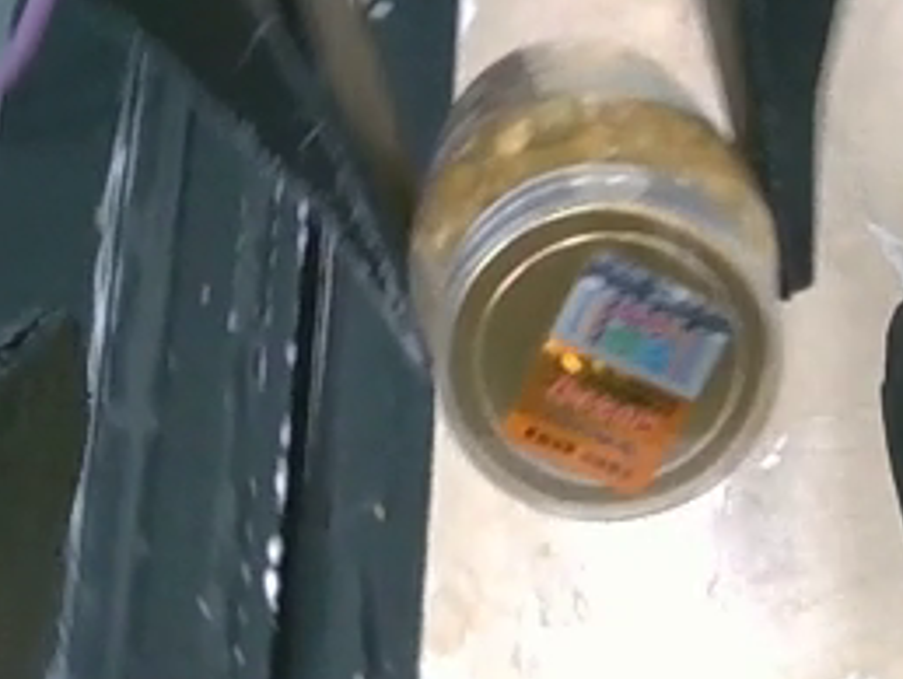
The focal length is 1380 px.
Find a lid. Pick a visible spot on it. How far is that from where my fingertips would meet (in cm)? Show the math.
Where the fingertips would meet: at (480, 338), depth ≈ 14.9 cm
Lid: at (610, 358), depth ≈ 15.3 cm
Ahead = object depth - fingertip depth = 15.3 - 14.9 = 0.4 cm
Right of the fingertips ≈ 1.4 cm
Down from the fingertips ≈ 0.3 cm
Total distance = √(ahead² + right² + down²) = √(0.4² + 1.4² + 0.3²) = 1.5 cm
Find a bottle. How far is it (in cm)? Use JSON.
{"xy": [593, 236], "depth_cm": 15.3}
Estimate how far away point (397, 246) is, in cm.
19.7
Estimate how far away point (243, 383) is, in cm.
38.0
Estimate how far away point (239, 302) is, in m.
0.387
